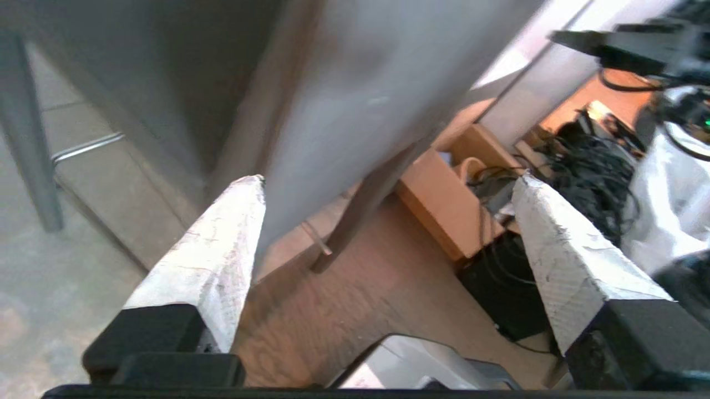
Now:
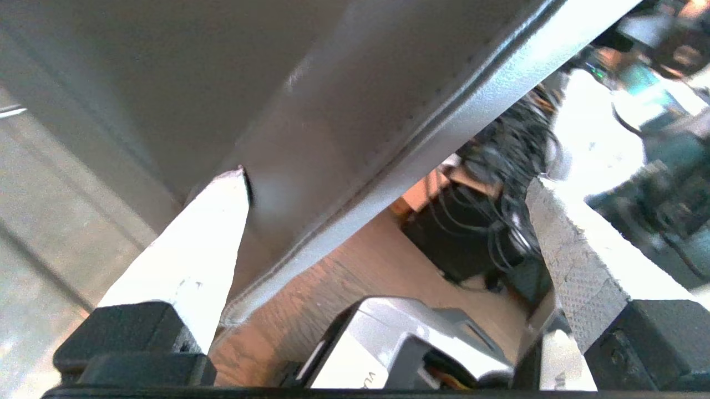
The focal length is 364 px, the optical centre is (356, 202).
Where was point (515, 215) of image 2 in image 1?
hidden
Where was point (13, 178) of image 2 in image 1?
[131, 197]
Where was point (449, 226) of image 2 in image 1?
[504, 277]
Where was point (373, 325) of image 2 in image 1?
[393, 361]
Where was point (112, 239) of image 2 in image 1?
hidden
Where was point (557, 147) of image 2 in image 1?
[635, 204]
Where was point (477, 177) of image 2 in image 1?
hidden
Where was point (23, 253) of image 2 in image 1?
[126, 255]
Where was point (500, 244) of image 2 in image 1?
hidden
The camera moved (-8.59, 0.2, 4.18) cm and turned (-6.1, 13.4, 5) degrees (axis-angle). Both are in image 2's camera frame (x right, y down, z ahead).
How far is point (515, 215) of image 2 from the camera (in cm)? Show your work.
Match in image 1: hidden, so can't triangulate
Estimated depth ≈ 90.1 cm
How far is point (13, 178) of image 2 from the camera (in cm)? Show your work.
Match in image 1: (131, 197)
Lens distortion: small
Without the rotation = (131, 197) rotated by (6.1, -13.4, -5) degrees = (-12, 181)
Disparity in x = -12 - 13 = -25 px
Pixels from centre = -12 - 356 = -368 px
Depth = (focal length * move right - pixels from centre * move ahead) / disparity = (364 * (-8.59) - (-368) * 4.18) / (-25) = (-3126.76 - (-1538.24)) / (-25) = -1588.52 / (-25) = 63.5 cm
